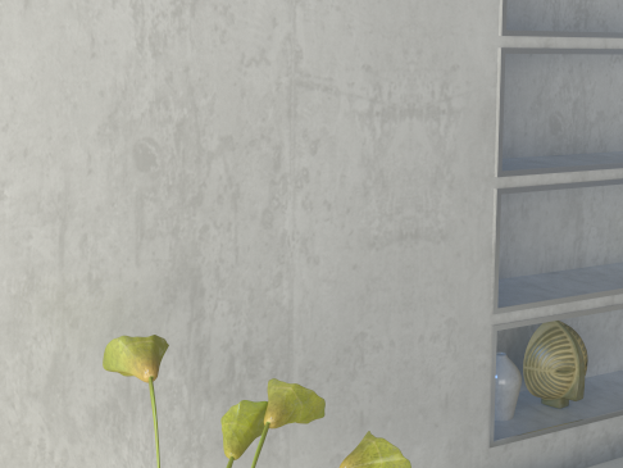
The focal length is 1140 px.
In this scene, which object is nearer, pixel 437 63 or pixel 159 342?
pixel 159 342

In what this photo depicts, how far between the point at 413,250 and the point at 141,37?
0.60 m

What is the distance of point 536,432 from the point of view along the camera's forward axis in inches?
85.0

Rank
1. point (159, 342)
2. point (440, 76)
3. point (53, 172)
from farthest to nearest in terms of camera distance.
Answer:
point (440, 76) → point (53, 172) → point (159, 342)

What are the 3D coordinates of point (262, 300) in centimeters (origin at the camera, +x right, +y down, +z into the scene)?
(-8, 10, 181)

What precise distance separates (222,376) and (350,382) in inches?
9.5

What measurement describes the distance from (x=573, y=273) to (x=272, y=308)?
844 mm

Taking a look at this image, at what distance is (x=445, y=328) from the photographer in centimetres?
201

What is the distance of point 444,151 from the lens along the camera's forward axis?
1948mm

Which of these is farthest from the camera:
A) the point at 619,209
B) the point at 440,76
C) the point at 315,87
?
the point at 619,209

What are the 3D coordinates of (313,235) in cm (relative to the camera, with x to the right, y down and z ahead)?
(0, 0, 184)

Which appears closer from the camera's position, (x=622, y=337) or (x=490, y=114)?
(x=490, y=114)

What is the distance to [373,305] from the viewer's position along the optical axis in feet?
6.31

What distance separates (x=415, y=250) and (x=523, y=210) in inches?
18.9

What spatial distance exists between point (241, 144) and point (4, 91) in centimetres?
37

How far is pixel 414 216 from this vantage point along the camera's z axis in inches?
76.2

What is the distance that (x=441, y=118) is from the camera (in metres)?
1.93

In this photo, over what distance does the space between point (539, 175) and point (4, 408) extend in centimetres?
101

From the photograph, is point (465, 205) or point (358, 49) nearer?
point (358, 49)

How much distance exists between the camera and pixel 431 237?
1963 millimetres

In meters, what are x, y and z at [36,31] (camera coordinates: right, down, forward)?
(-0.37, -0.28, 1.56)

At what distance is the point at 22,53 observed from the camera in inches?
61.4

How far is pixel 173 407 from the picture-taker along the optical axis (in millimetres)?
1762
